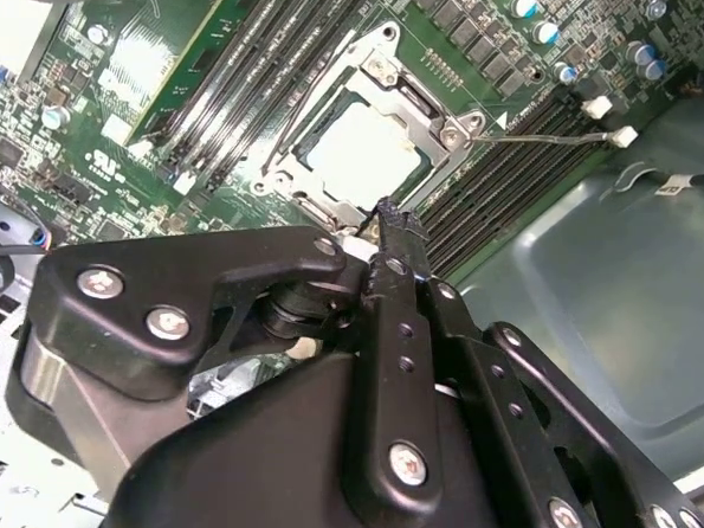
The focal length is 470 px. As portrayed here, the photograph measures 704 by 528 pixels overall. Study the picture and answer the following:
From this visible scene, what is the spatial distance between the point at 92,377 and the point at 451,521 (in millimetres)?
55

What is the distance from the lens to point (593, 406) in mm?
103

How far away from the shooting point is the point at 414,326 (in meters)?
0.095

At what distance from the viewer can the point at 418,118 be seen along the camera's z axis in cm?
21.2

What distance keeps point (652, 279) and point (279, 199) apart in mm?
168

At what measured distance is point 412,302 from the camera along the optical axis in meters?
0.111

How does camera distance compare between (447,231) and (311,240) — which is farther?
(447,231)

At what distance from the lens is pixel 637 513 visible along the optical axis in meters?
0.078

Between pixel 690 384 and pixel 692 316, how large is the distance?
25 mm

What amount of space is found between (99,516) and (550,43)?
31.8 cm

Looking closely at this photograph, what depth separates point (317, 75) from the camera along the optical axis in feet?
0.676

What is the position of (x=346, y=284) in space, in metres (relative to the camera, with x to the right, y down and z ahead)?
(-0.001, 0.005, 0.113)

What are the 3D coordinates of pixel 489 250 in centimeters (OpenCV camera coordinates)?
(7.4, -0.7, 25.4)

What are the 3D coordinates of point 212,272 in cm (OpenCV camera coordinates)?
(-2.5, 0.2, 8.5)

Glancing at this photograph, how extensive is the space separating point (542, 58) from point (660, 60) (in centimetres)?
4.9

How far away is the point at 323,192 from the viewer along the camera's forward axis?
0.753ft

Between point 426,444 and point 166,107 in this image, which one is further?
point 166,107

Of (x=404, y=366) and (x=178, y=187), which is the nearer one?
(x=404, y=366)

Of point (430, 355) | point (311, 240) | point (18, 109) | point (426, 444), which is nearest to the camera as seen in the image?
point (426, 444)

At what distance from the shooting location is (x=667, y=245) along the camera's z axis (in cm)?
17.8

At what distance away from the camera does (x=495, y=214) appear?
0.794 feet

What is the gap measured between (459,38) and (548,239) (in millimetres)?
107

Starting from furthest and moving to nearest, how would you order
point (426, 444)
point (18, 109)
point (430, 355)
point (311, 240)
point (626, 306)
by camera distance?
1. point (18, 109)
2. point (626, 306)
3. point (311, 240)
4. point (430, 355)
5. point (426, 444)
